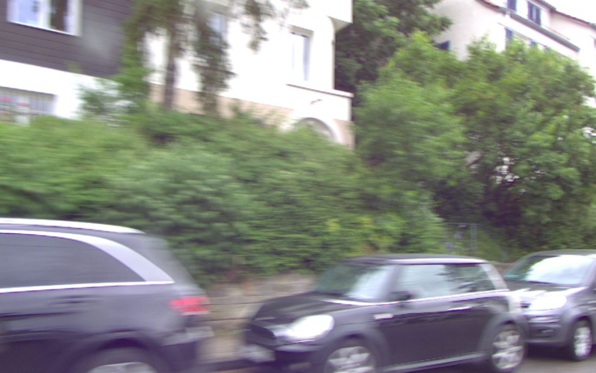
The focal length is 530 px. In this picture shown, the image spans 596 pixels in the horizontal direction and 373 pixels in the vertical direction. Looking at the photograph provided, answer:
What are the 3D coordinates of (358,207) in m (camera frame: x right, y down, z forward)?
(1.21, 0.41, 10.94)

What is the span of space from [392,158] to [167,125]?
4.39 meters

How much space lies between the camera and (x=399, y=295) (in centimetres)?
590

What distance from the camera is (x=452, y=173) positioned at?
46.9 ft

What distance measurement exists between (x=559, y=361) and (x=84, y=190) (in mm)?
7024

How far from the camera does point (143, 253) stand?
4.33 m

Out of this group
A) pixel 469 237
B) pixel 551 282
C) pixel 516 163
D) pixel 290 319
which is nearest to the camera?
pixel 290 319

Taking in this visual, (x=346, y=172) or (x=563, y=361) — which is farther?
(x=346, y=172)

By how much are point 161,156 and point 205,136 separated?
1465 millimetres

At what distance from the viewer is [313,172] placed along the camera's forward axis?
9998mm

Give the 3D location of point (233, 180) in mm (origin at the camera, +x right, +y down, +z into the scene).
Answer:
(-1162, -111, 9561)

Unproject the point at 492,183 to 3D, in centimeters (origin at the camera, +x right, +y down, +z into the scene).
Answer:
(610, -7, 1755)

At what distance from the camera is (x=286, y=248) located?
9.42 meters

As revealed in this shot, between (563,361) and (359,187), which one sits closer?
(563,361)

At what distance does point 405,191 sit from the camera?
34.6ft

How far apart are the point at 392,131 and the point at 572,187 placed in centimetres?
735

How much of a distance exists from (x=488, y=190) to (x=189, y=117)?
10.1 m

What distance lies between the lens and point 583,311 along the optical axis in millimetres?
7940

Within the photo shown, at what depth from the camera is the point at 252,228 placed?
9015 millimetres

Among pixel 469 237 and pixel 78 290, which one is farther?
pixel 469 237

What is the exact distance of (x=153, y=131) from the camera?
10.3m

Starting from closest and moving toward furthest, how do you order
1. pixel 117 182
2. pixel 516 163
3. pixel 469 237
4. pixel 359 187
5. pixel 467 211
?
1. pixel 117 182
2. pixel 359 187
3. pixel 469 237
4. pixel 516 163
5. pixel 467 211

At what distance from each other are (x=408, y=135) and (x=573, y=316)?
446cm
